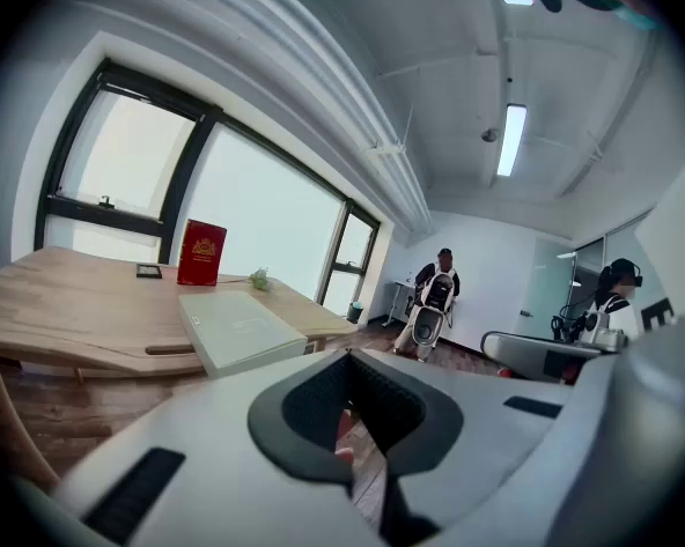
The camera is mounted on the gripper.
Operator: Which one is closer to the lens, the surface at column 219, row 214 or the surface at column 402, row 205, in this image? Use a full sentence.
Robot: Of the surface at column 402, row 205 and the surface at column 219, row 214, the one nearer the lens is the surface at column 219, row 214.
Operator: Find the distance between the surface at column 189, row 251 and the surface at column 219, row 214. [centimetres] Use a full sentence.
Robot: A straight line from the surface at column 189, row 251 to the surface at column 219, row 214 would be 70 cm long.
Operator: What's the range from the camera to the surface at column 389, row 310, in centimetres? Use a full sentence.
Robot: The surface at column 389, row 310 sits 350 cm from the camera.
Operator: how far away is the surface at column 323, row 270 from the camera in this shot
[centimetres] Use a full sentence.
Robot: The distance between the lens and the surface at column 323, row 270 is 220 cm.
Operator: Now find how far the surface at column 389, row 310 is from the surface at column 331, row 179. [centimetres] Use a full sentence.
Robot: The Euclidean distance from the surface at column 331, row 179 to the surface at column 389, row 310 measures 274 cm.
